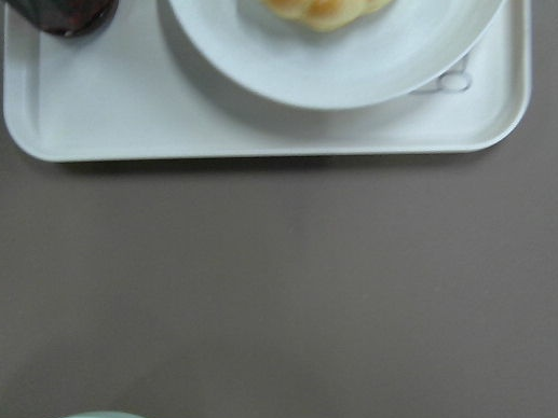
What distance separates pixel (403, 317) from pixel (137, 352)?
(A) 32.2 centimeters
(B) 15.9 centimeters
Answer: B
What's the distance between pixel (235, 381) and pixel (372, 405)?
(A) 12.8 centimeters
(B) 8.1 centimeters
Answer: B
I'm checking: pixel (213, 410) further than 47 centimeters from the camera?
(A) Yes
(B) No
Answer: B
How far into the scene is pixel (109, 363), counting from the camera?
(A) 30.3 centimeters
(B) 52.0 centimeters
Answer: A
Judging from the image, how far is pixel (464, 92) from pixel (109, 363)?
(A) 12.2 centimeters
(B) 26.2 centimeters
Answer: B
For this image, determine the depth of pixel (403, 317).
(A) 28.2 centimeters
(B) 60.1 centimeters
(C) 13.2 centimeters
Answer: A
